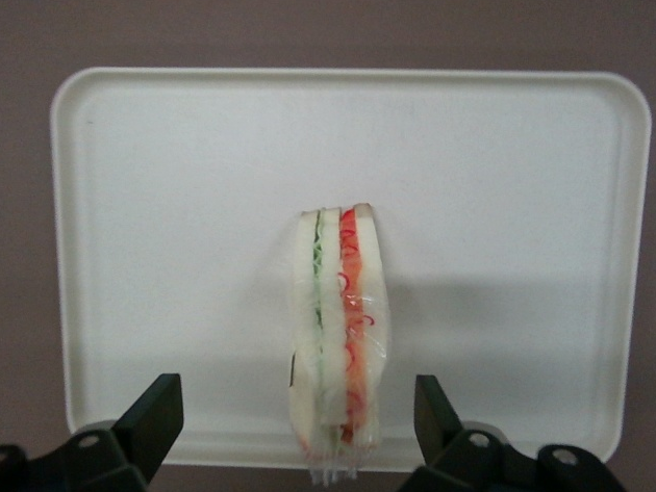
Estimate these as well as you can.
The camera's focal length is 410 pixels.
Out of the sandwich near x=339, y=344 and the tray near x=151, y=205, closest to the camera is the sandwich.
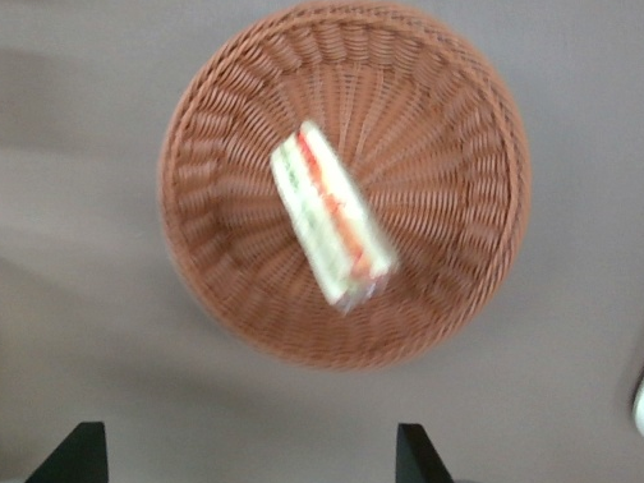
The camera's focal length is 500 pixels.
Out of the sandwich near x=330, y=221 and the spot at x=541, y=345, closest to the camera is the sandwich near x=330, y=221.
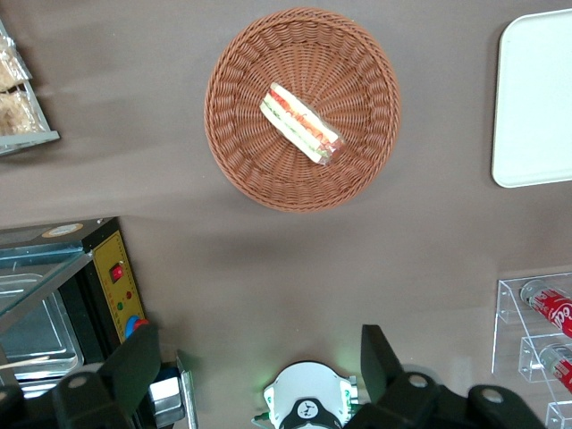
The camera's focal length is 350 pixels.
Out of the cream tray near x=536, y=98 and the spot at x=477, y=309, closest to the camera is the cream tray near x=536, y=98.
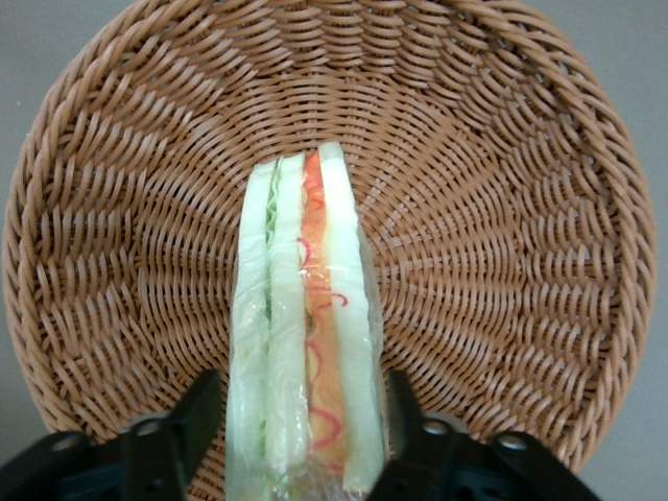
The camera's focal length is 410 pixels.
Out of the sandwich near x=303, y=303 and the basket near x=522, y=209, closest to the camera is the sandwich.
